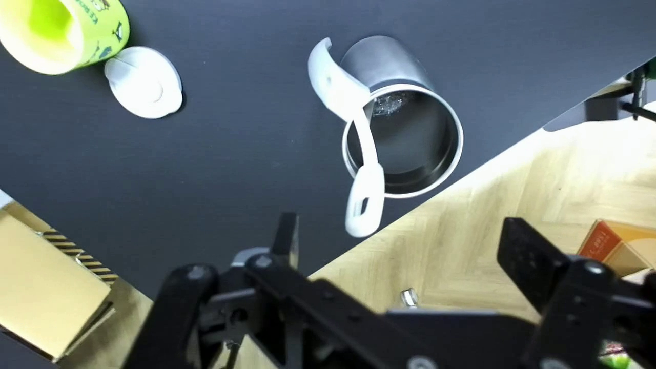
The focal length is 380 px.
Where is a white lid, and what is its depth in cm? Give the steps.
Pixel: (142, 75)
Edge pixels: (114, 95), (175, 69)
Apparent size = sqrt((175 - 114)^2 + (95 - 69)^2) = 66 px
Real size ≈ 8.8 cm
Distance from the camera = focal length * real size / apparent size = 380 * 8.8 / 66 = 50.7 cm
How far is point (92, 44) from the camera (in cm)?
38.7
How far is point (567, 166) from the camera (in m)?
1.314
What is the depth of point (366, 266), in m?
1.545
